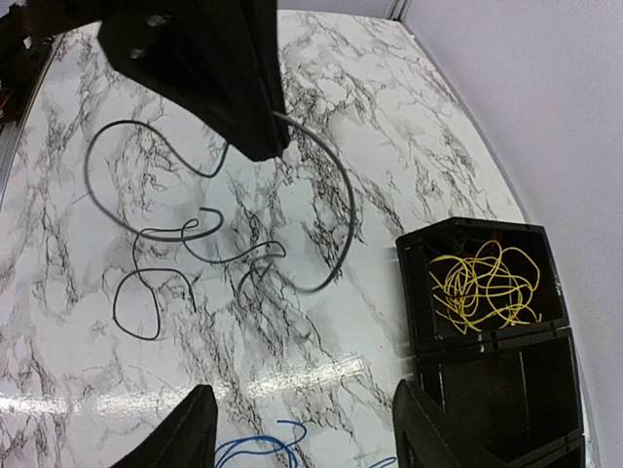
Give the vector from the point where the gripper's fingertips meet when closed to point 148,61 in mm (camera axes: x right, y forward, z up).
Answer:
(-60, 14, 116)

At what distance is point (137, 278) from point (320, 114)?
1.011 ft

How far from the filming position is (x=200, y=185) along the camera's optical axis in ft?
1.160

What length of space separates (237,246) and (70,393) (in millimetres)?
221

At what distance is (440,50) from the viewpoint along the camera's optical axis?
0.585 m

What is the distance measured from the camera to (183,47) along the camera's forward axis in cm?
11.1

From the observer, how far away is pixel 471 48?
504mm

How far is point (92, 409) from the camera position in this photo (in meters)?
0.230

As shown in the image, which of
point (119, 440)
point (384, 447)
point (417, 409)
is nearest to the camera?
point (417, 409)

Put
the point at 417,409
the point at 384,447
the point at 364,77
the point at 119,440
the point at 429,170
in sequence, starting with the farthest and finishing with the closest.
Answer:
the point at 364,77, the point at 429,170, the point at 384,447, the point at 119,440, the point at 417,409

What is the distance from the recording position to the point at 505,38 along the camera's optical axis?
1.392ft

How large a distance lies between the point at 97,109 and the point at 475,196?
535 millimetres

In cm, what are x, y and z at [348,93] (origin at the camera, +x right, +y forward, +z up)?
(6.7, 47.2, 20.7)

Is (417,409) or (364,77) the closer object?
(417,409)

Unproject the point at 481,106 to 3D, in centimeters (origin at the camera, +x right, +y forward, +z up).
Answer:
(32.0, 51.8, 22.4)

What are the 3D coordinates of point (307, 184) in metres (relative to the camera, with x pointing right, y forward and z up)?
(0.004, 0.379, 0.053)

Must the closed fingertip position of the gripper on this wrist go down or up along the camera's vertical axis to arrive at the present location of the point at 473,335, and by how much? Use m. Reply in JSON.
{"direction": "down", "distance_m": 0.037}

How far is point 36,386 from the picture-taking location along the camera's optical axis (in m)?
0.223

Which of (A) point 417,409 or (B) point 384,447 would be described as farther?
(B) point 384,447

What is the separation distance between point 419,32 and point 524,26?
0.295 metres

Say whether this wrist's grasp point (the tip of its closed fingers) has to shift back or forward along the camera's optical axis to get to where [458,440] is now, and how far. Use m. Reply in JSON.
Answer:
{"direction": "back", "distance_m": 0.034}

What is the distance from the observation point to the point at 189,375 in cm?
26.5

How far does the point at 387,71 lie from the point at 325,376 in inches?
19.20

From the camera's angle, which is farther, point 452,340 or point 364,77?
point 364,77

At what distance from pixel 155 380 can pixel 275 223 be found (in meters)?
0.196

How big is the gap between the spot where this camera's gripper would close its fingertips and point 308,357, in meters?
0.210

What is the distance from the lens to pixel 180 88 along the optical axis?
0.111 m
